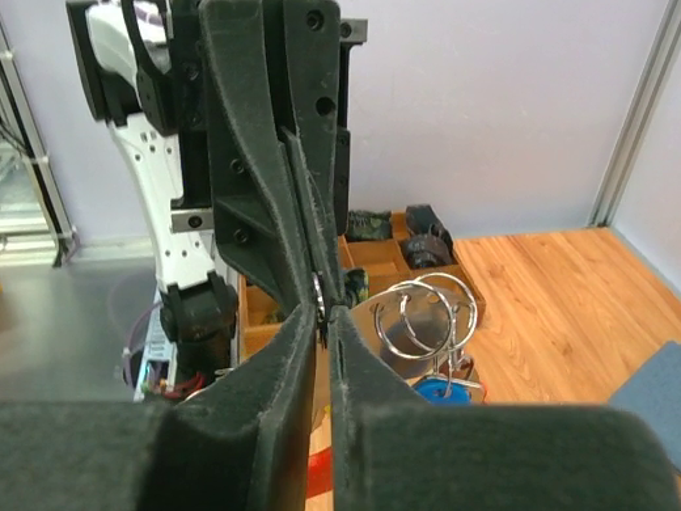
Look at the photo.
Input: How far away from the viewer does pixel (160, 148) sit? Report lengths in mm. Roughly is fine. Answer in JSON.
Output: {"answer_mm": 550}
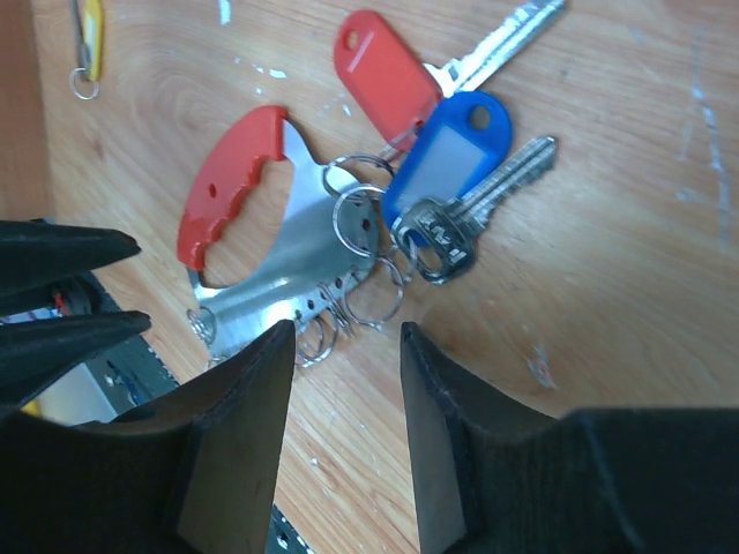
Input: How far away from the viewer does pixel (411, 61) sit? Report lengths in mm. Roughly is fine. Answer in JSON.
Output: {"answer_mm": 126}
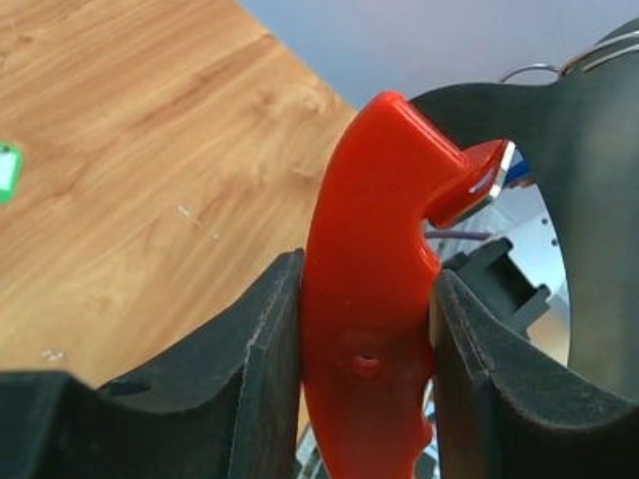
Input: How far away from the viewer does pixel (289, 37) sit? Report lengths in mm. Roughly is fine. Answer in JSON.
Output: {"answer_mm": 782}
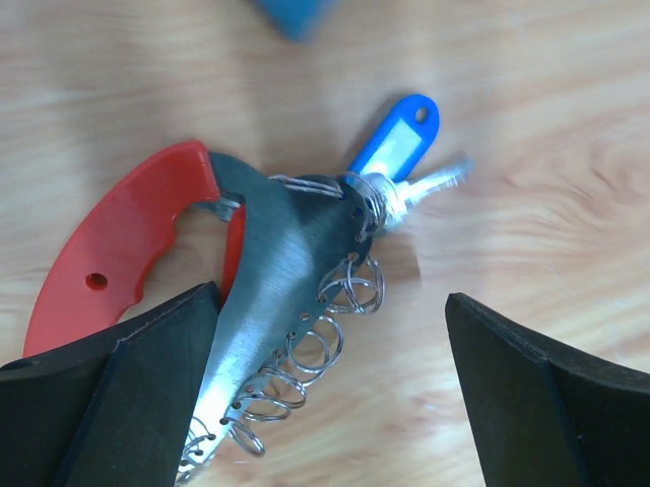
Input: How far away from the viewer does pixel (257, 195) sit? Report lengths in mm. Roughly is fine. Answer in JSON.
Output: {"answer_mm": 136}
